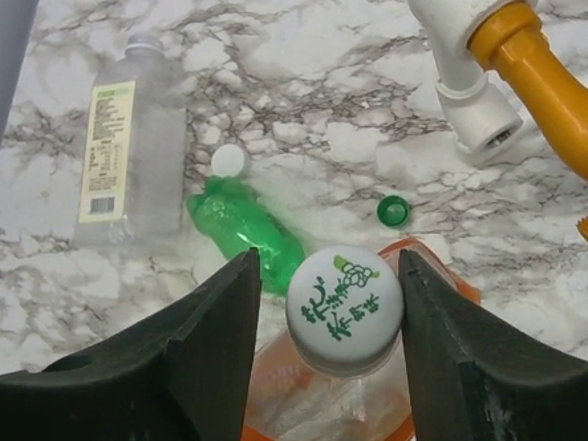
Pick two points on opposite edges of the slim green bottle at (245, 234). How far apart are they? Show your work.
Real size ≈ 5.7 cm
Edge pixels: (225, 256), (268, 211)
Size in pixels = √((268 - 225)² + (256 - 211)²) = 62 px
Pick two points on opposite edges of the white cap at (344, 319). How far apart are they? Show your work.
Real size ≈ 3.2 cm
Edge pixels: (344, 246), (344, 376)
Size in pixels = 376 - 246 = 130 px
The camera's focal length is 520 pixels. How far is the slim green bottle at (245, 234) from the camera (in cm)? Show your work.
Distance = focal length · real size / size in pixels = 520 · 5.7 / 62 = 47.8 cm
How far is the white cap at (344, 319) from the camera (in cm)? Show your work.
Distance = focal length · real size / size in pixels = 520 · 3.2 / 130 = 12.8 cm
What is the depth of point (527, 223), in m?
0.46
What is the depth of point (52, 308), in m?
0.57
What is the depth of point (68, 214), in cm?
59.4
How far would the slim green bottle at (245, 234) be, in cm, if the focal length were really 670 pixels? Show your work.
Distance = focal length · real size / size in pixels = 670 · 5.7 / 62 = 61.6 cm
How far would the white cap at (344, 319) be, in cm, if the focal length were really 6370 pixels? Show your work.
Distance = focal length · real size / size in pixels = 6370 · 3.2 / 130 = 156.8 cm
